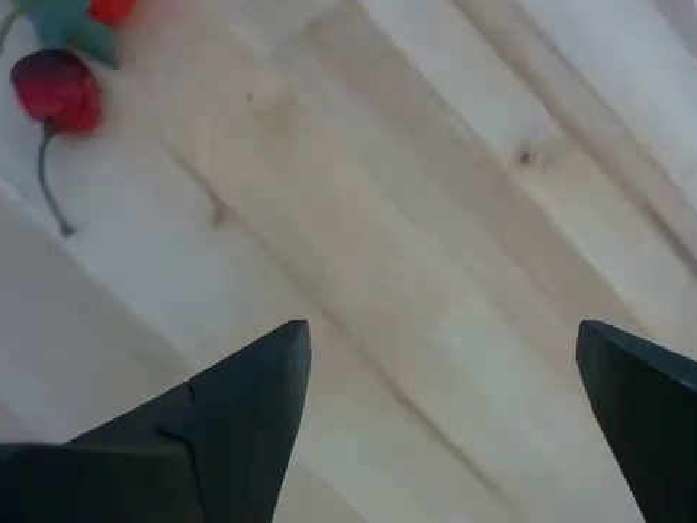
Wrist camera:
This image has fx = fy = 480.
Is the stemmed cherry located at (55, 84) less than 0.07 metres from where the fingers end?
No.
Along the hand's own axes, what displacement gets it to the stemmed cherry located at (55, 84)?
Left 0.114 metres, then up 0.055 metres, then forward 0.049 metres.
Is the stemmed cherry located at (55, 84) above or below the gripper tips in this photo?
Above.
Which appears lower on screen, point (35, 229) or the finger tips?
The finger tips.
